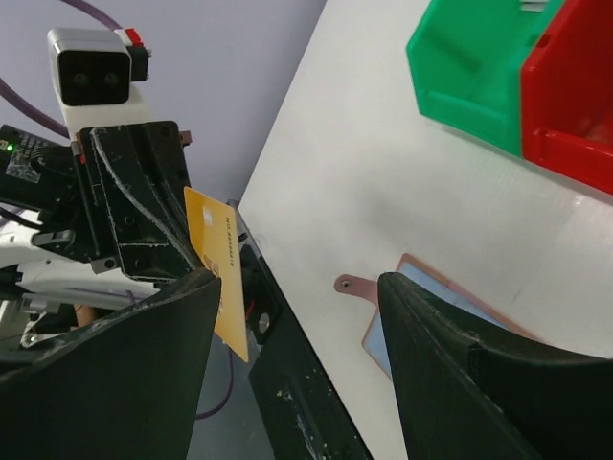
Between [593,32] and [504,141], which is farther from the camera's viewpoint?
[504,141]

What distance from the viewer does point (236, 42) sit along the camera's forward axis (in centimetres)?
71.4

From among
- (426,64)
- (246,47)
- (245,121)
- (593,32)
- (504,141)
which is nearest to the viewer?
(593,32)

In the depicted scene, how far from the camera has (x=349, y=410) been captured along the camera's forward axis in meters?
0.366

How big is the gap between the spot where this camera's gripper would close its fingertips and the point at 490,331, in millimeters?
80

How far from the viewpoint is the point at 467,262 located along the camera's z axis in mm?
300

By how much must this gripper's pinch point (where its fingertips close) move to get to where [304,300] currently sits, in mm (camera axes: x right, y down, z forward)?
(3, 75, 334)

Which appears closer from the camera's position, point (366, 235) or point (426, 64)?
point (426, 64)

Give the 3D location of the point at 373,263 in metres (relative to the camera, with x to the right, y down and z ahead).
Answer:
(0.072, 0.037, 0.393)

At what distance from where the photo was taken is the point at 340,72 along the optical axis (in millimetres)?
564

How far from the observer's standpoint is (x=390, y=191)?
0.399 m

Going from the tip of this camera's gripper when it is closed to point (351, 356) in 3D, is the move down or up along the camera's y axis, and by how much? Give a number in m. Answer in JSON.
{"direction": "down", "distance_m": 0.113}

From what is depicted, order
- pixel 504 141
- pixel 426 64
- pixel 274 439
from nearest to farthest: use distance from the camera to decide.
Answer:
1. pixel 504 141
2. pixel 426 64
3. pixel 274 439

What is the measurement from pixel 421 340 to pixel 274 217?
21.12 inches

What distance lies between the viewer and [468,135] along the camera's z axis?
1.090 ft

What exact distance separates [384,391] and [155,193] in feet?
0.843

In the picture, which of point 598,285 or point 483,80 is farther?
point 483,80

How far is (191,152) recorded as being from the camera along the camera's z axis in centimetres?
78.3

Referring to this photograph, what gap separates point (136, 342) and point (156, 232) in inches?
6.64

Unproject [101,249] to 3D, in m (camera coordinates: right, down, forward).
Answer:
(-0.136, 0.015, 0.251)

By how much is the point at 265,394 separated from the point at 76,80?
0.423 metres

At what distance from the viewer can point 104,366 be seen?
63mm

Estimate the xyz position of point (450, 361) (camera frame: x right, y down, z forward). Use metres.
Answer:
(0.030, 0.027, 0.076)

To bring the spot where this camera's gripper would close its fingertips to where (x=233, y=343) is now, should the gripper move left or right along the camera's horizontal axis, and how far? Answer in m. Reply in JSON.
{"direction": "left", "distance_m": 0.035}

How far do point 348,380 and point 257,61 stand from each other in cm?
62.1

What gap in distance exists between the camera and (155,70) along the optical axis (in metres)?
0.690

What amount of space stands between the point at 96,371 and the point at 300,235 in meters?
0.475
